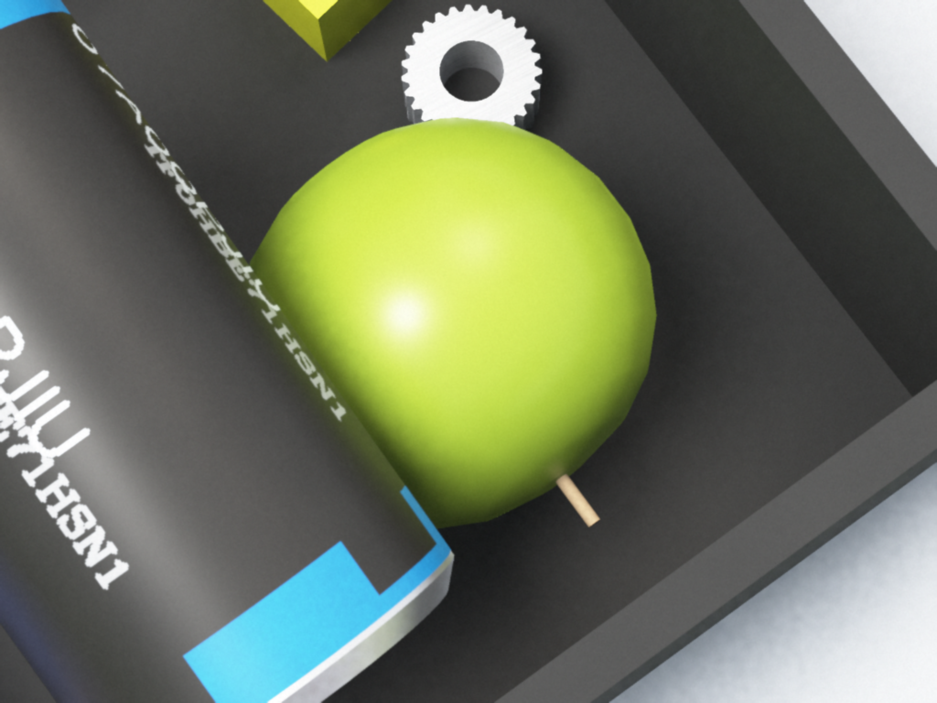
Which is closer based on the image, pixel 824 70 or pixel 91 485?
pixel 91 485

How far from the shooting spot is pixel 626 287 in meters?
0.410

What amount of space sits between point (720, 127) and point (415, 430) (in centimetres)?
10.8

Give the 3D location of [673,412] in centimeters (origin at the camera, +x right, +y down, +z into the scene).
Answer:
(4.1, 1.2, 46.5)

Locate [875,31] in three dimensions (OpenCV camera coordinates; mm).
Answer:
(84, -66, 485)

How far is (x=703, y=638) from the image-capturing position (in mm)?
459

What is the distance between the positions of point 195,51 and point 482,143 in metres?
0.097

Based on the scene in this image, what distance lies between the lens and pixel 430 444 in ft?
1.309

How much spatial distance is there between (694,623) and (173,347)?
0.321 ft

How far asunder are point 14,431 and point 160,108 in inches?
5.62

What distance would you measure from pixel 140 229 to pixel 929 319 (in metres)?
0.149

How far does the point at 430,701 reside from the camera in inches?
17.86

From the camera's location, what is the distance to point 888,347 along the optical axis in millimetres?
458

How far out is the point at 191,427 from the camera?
35.3cm

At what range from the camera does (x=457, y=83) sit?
48.0 centimetres

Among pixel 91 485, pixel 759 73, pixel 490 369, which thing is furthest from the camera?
pixel 759 73

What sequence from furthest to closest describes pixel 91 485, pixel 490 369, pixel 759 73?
pixel 759 73, pixel 490 369, pixel 91 485

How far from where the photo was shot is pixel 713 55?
44.1cm

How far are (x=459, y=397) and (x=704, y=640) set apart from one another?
3.67 inches

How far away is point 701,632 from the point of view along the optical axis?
0.447 m

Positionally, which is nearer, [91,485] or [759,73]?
[91,485]

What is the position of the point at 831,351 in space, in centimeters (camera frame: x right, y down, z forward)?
(7.2, 0.0, 46.8)

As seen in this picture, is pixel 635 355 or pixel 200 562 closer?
pixel 200 562
